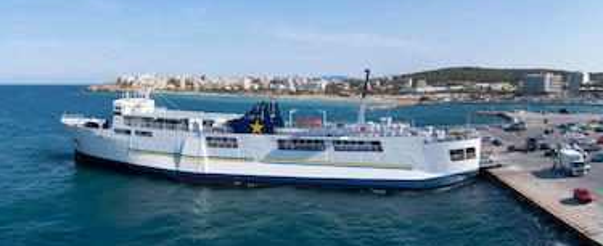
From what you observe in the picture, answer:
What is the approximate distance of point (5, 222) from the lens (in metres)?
35.3

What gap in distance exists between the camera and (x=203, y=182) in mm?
46449

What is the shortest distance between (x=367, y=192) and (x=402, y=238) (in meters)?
12.2

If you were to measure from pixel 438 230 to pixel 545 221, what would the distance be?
8.09 m

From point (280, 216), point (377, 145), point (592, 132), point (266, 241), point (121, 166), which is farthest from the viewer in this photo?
point (592, 132)

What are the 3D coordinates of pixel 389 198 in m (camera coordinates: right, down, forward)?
(7.98, 6.76, 39.27)

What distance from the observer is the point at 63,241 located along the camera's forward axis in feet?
102

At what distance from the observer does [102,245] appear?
3019 centimetres

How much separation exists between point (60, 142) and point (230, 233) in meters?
53.6

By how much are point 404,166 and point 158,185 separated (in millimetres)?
23896

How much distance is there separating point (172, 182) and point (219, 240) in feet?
60.5

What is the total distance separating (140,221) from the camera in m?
35.1

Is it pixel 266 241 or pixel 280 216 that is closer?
pixel 266 241

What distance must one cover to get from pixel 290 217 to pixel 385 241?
8.44m

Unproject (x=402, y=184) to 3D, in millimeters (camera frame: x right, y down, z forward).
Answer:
(9554, 5734, 41046)

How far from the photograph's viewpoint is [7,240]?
1245 inches

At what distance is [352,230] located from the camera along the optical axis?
3150 centimetres

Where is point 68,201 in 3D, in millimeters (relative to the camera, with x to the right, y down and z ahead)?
(-19165, 6664, 40472)

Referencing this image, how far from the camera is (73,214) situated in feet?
121

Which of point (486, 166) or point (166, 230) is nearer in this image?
point (166, 230)

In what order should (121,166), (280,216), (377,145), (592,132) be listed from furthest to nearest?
(592,132)
(121,166)
(377,145)
(280,216)

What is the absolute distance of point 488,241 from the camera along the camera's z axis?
27.7m

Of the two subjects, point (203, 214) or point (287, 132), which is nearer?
point (203, 214)
